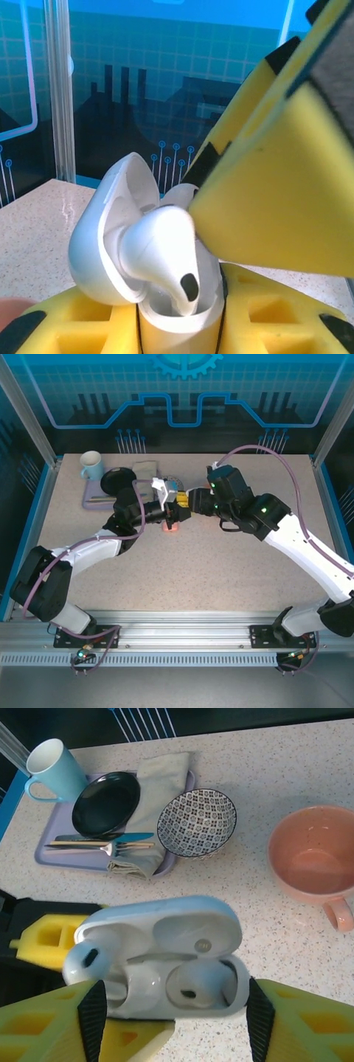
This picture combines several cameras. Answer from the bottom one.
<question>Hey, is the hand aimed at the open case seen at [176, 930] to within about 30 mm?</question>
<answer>Yep</answer>
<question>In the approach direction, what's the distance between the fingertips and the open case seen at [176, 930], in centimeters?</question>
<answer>1.3</answer>
